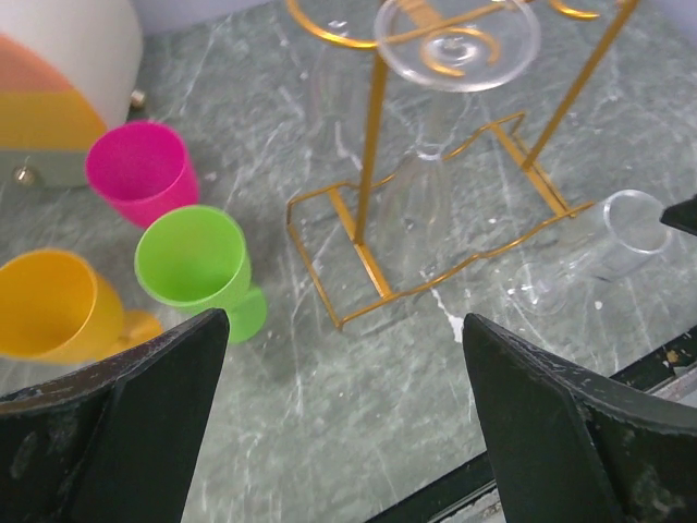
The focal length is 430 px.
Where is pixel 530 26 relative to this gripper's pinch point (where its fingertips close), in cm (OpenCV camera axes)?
(8.1, -12.5, 3.9)

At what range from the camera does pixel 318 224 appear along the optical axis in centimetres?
52.8

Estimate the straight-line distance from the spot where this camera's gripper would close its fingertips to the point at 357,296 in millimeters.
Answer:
348

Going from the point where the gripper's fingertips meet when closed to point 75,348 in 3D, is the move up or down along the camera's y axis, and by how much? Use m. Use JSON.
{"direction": "down", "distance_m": 0.045}

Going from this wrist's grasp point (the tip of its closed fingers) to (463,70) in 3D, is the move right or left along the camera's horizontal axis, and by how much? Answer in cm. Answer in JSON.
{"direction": "right", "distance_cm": 4.8}

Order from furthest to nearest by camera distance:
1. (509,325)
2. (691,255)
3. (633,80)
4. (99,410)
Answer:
(633,80) → (691,255) → (509,325) → (99,410)

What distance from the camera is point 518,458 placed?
0.327ft

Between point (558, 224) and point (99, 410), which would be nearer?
point (99, 410)

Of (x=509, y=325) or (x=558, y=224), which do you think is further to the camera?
(x=558, y=224)

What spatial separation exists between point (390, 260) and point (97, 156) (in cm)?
32.0

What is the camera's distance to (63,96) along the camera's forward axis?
37.5 cm

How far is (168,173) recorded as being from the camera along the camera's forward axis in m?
0.42

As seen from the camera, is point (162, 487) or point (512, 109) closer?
point (162, 487)

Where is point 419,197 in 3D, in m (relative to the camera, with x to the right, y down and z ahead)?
(0.093, -0.086, 0.551)

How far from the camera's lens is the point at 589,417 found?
74 mm

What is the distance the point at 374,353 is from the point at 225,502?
0.21 metres

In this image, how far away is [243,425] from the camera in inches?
17.29

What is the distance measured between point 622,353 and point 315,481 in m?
0.37

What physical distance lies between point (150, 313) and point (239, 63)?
380 mm

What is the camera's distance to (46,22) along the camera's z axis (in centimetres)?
35.7

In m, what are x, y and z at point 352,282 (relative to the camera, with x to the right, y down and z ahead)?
(0.006, 0.022, 0.502)

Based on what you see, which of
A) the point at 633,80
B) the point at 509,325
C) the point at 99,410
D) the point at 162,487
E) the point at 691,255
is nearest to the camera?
the point at 99,410

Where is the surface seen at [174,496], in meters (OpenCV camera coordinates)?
(-0.044, 0.059, 0.107)

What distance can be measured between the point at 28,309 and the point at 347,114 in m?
0.44

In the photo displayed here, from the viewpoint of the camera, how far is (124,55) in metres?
0.46

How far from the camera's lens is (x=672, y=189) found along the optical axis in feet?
1.89

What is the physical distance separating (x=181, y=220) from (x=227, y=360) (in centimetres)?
18.0
